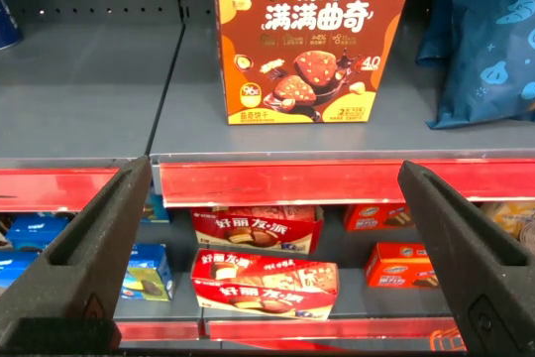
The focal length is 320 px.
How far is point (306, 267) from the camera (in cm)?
52.3
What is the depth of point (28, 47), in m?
0.440
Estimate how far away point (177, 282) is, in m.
0.628
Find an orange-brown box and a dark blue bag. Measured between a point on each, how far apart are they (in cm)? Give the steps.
Orange-brown box: pixel (305, 49), depth ~ 25.5 cm
Dark blue bag: pixel (509, 78), depth ~ 26.4 cm
Gap in the image plane ~ 17.1 cm
Depth gap = 26.4 - 25.5 = 0.9 cm
Distance = sqrt(gap in the image plane**2 + depth gap**2) = sqrt(17.1**2 + 0.9**2) = 17.1 cm
